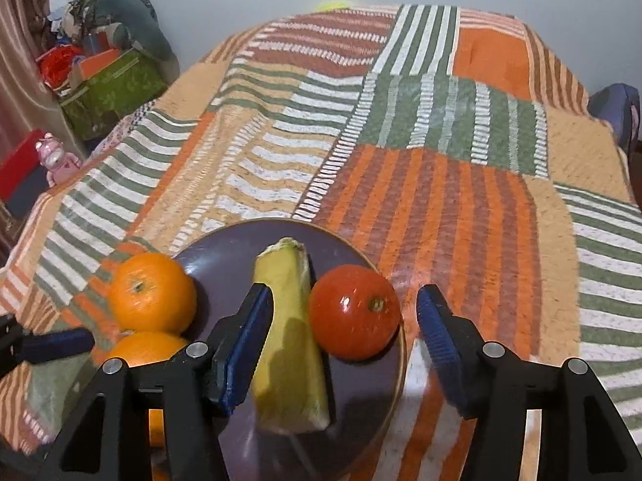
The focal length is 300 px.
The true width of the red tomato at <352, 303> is 5 cm.
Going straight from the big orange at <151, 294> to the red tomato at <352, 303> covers 12 cm.
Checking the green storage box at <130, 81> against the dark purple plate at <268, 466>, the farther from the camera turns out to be the green storage box.
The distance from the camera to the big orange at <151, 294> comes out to 15 cm.
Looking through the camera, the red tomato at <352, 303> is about 14 cm away.
